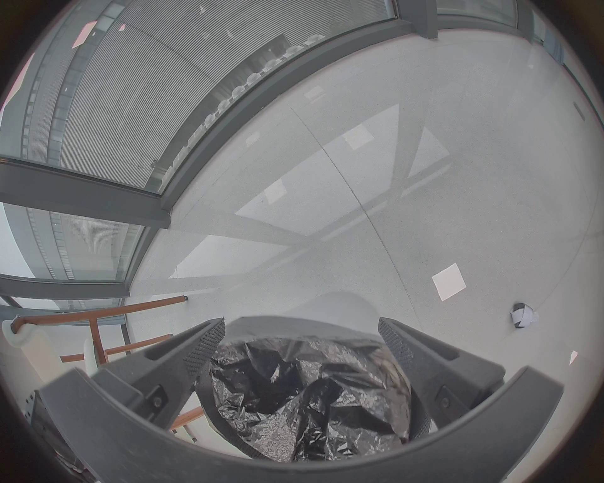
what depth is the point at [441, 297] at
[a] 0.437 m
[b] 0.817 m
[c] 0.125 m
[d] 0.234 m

[d] 0.234 m

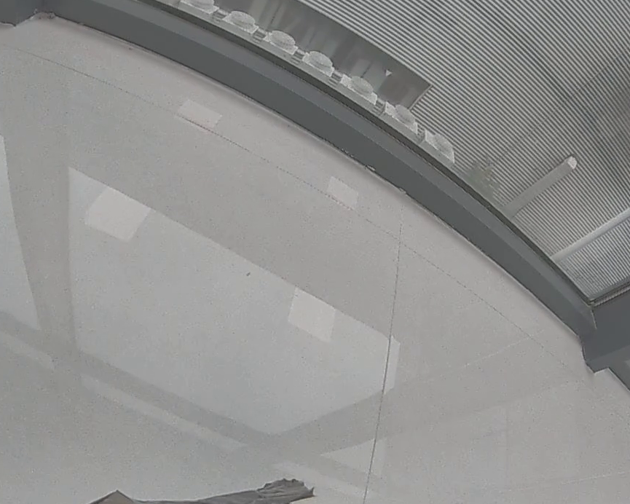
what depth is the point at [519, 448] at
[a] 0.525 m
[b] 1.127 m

[a] 0.525 m

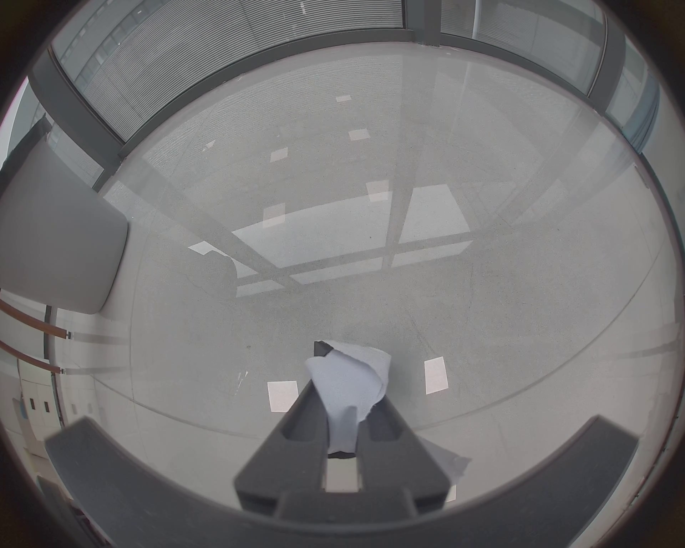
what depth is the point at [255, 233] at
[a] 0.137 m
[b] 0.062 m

[a] 0.137 m

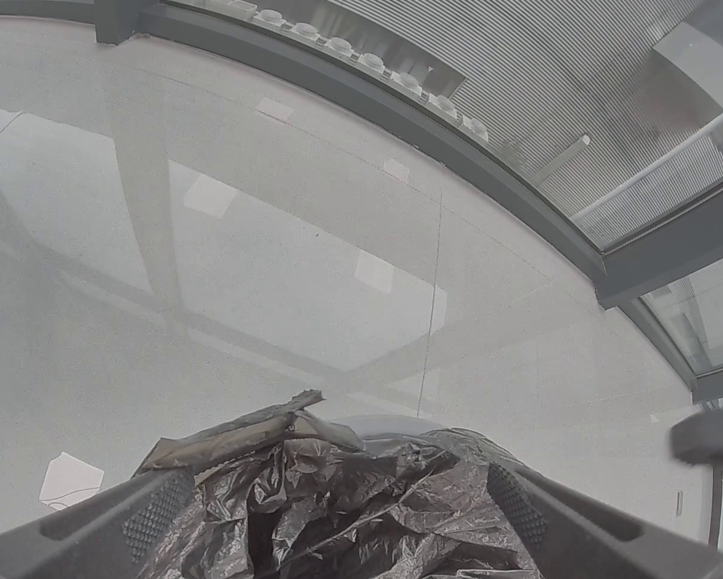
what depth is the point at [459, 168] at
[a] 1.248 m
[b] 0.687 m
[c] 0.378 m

[b] 0.687 m

